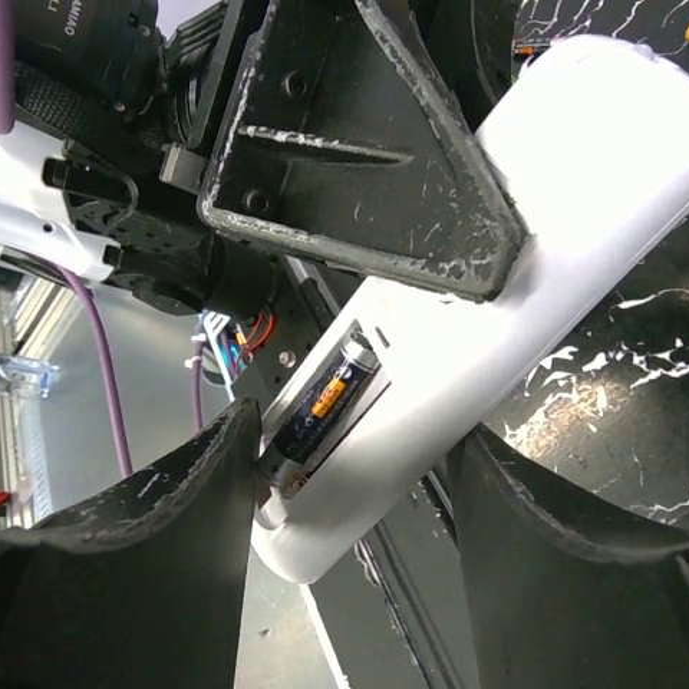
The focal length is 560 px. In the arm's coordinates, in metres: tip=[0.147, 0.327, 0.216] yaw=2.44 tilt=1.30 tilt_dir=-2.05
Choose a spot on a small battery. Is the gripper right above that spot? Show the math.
Small battery: pixel (327, 398)
Spot straight below the gripper: (360, 423)
Offset right in the image ≈ 0.009 m, after correcting for the viewing angle (in raw pixels, the point is left of the landing spot)
Offset up in the image ≈ 0.001 m
Image right, in the arm's axes = (cos(yaw), sin(yaw)) = (cos(2.44), sin(2.44)) = (-0.764, 0.645)
Image up, in the arm's axes = (-sin(yaw), cos(yaw)) = (-0.645, -0.764)
Move = offset right × image right + offset up × image up = 0.009 × (-0.764, 0.645) + 0.001 × (-0.645, -0.764) = (-0.008, 0.005) m
New position = tip + move = (0.147, 0.327) + (-0.008, 0.005) = (0.139, 0.332) m
Distance to move = √((-0.008)² + 0.005²) = 0.009 m
Lined up (within 0.02 m)? 0.009 < 0.02, so yes
